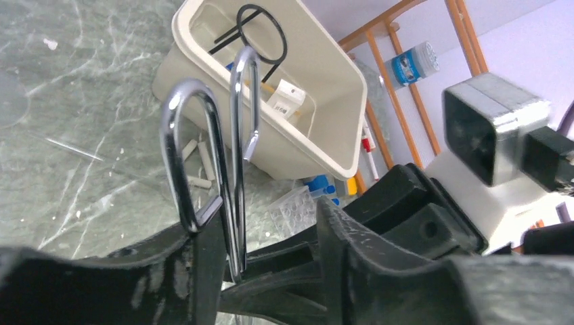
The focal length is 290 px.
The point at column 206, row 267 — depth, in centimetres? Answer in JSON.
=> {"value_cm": 10}
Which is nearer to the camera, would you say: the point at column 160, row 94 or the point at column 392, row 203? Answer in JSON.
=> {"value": "point at column 392, row 203"}
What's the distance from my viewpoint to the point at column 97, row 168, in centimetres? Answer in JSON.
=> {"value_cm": 32}
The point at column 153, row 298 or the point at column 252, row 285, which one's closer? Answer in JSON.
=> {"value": "point at column 153, row 298"}
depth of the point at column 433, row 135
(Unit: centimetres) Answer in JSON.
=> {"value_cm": 63}
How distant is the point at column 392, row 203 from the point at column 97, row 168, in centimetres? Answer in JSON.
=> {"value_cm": 31}
